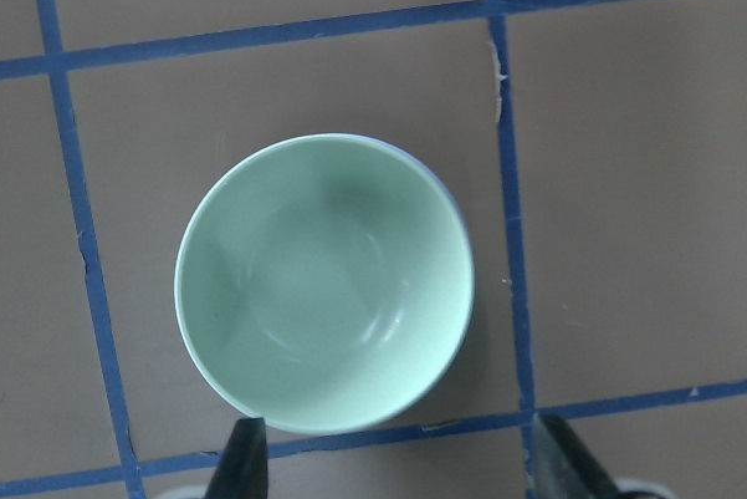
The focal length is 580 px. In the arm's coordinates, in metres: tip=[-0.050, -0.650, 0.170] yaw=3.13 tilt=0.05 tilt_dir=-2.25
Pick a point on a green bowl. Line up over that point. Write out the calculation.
Green bowl: pixel (326, 263)
Where the gripper would land: (367, 316)
Gap right in the picture ≈ -0.022 m
Gap up in the picture ≈ 0.031 m
Picture right, in the arm's axes = (cos(yaw), sin(yaw)) = (cos(3.13), sin(3.13)) = (-1.000, 0.012)
Picture up, in the arm's axes = (-sin(yaw), cos(yaw)) = (-0.012, -1.000)
Move = gap right × picture right + gap up × picture up = -0.022 × (-1.000, 0.012) + 0.031 × (-0.012, -1.000) = (0.022, -0.031) m
Target = tip + move = (-0.050, -0.650) + (0.022, -0.031) = (-0.028, -0.681) m
Length of the move = √(0.022² + (-0.031)²) = 0.038 m
Lined up before the move (within 0.02 m)? 0.038 ≥ 0.02, so no
